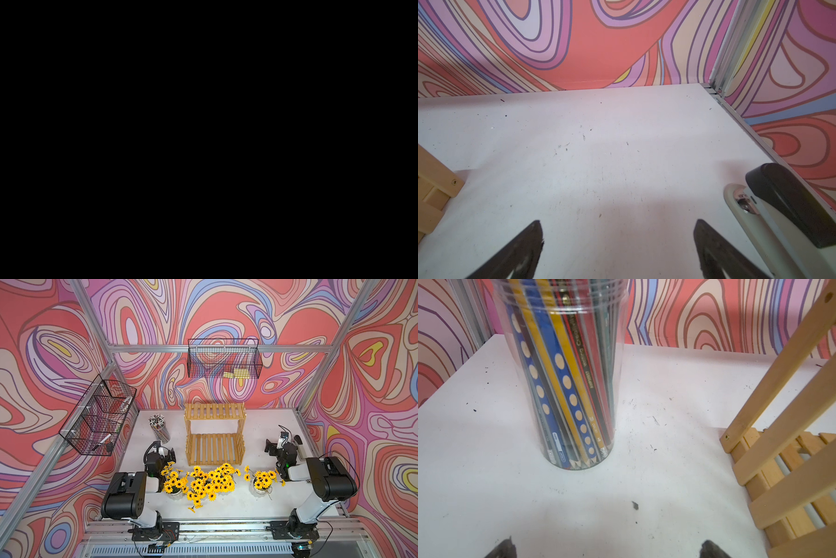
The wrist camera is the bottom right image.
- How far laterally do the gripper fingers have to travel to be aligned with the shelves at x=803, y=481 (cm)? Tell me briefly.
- Measured left/right from the fingertips, the shelves at x=803, y=481 sits 14.0 cm to the right.
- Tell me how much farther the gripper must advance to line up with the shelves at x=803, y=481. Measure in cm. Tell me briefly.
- To be level with the shelves at x=803, y=481, the gripper must still advance 4.5 cm.
